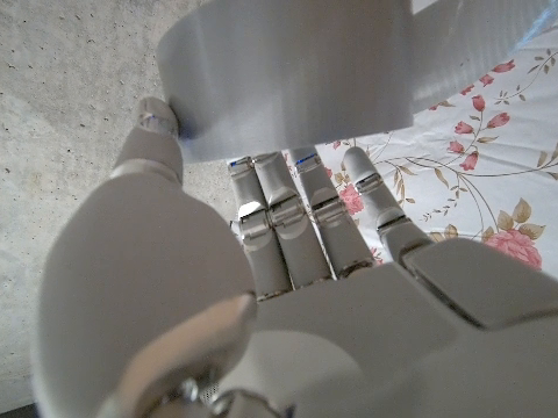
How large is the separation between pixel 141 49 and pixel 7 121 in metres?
0.34

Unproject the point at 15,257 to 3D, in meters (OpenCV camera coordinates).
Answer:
(-0.730, 0.124, 0.653)

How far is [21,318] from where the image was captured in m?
0.73

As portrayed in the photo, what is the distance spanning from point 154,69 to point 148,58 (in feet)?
0.08

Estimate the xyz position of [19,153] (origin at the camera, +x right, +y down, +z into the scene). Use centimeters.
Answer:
(-62.8, -12.2, 57.5)

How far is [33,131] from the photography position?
1.886ft

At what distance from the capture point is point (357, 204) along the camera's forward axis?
0.52 metres

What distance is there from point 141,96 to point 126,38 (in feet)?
0.41

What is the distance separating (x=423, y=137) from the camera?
0.45 meters

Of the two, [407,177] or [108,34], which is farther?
[108,34]

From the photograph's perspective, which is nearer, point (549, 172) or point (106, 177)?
point (549, 172)

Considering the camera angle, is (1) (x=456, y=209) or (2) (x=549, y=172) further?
(1) (x=456, y=209)

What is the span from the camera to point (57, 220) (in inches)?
26.73

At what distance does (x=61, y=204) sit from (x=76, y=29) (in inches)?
16.12

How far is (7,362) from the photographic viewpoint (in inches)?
29.67

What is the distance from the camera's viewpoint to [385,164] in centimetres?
48.9

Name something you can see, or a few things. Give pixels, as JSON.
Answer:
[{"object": "roll", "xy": [298, 58]}]

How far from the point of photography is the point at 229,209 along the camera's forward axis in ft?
3.37
